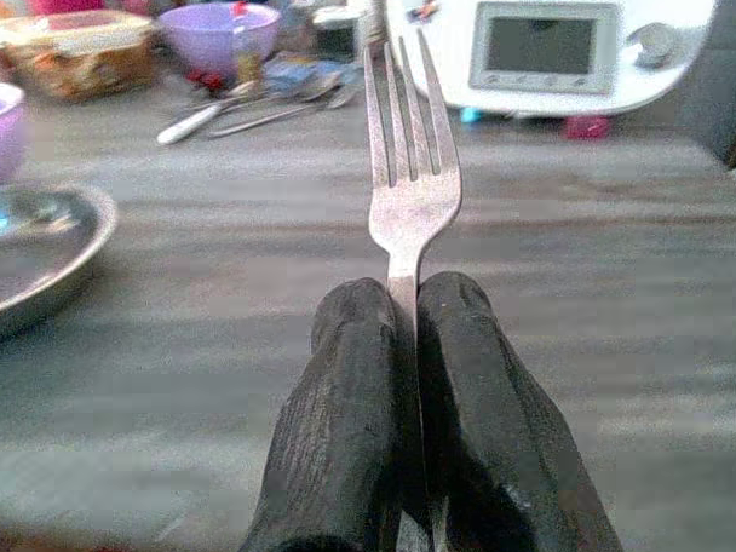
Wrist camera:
Say how far pixel (666,368) is from the metal fork at (414,210). (Unit: centimeters) Answer: 15.9
Say how far pixel (521,125) is from pixel (472,419). (Unit: centimeters) Answer: 44.9
Say how far pixel (189,148) is from pixel (524,87). (Unit: centimeters) Answer: 29.9
Say how far pixel (670,321) is from pixel (592,346). (Unit: centimeters) Answer: 4.6
Quick one: depth of pixel (666,368) (centimeters)? Answer: 20.8
Of pixel (521,125) and the metal fork at (414,210), which sits deeper in the scene? Answer: pixel (521,125)
For this image, determine the depth of pixel (472,419). (Unit: centimeters) Answer: 6.0
